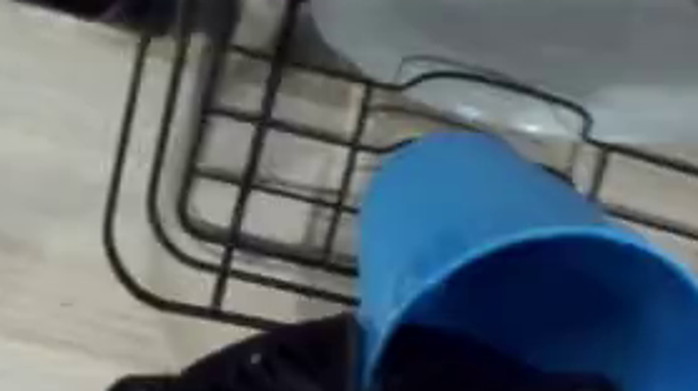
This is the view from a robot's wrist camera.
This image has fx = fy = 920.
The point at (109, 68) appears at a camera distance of 403 mm.
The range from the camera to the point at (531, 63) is 377 mm.
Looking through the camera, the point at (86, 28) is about 401 mm away.
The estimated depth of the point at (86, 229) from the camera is 407 mm.
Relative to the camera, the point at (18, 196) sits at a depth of 403 mm.
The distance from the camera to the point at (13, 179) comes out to 403 mm.
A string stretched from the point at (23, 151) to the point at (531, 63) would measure 219 mm.
